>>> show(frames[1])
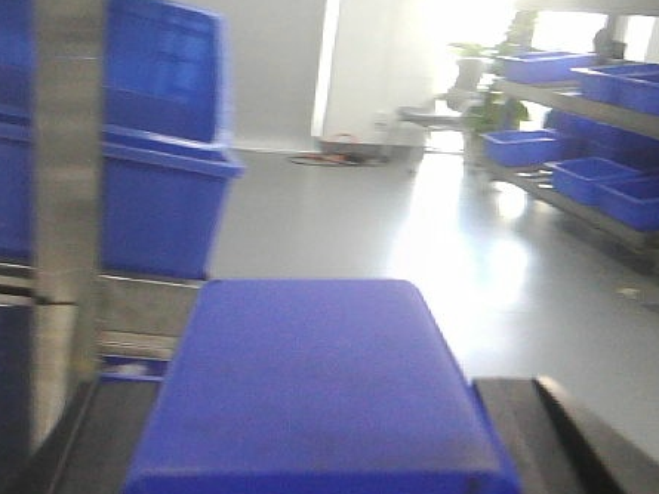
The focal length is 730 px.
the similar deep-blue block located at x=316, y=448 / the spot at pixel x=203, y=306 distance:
41 mm
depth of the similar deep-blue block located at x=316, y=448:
79 mm
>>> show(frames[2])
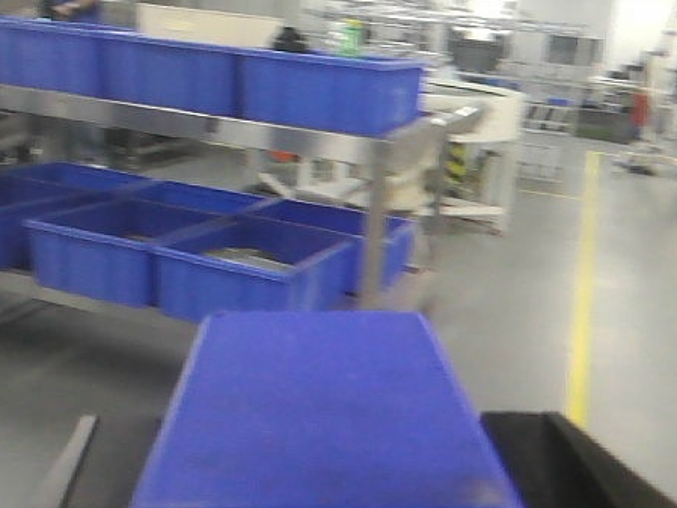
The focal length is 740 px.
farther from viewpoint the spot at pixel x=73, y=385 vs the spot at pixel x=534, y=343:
the spot at pixel x=534, y=343
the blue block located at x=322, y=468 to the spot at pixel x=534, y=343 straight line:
3023 mm
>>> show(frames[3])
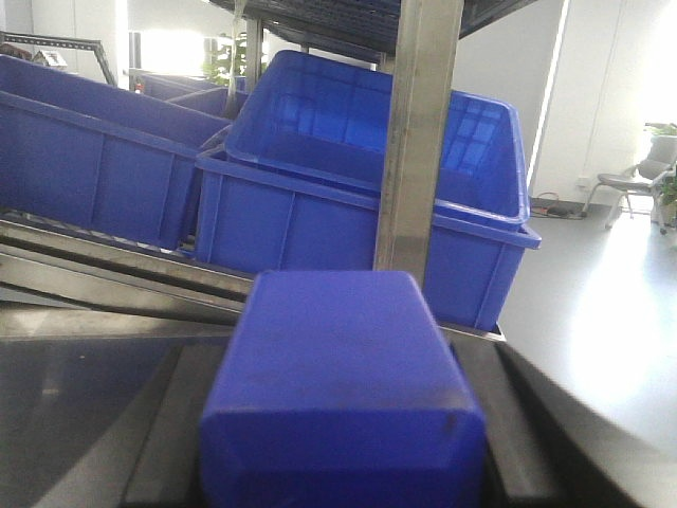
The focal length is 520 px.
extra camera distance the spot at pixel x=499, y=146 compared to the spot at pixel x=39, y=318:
277 mm
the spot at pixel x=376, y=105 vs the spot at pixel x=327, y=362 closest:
the spot at pixel x=327, y=362
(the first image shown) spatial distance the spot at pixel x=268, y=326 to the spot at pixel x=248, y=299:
10 mm
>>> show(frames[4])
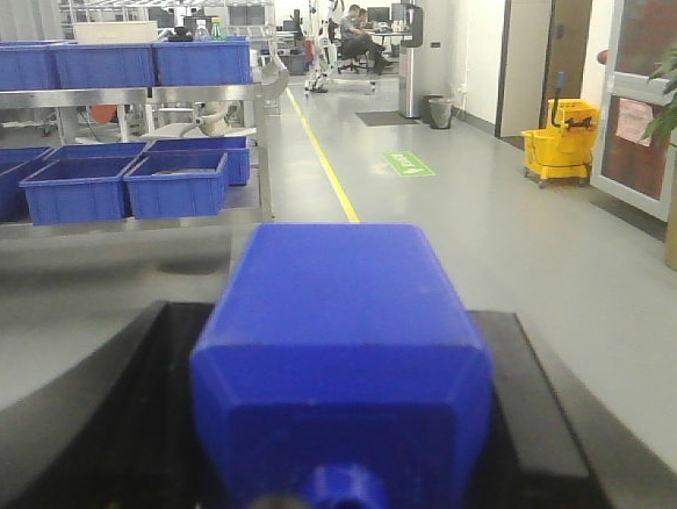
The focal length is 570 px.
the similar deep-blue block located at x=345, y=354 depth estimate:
80 mm
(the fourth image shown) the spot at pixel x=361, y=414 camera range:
77 mm
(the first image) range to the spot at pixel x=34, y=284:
788 mm
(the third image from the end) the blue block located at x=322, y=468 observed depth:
86 mm
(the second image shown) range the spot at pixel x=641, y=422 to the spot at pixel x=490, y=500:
2589 mm
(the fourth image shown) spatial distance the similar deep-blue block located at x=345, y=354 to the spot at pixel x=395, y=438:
13 mm
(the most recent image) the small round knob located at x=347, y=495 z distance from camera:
75 mm
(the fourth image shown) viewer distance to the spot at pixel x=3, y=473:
64 mm
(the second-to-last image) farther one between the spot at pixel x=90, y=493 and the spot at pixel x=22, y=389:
the spot at pixel x=22, y=389
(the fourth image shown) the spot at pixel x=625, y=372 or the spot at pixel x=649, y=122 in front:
the spot at pixel x=625, y=372
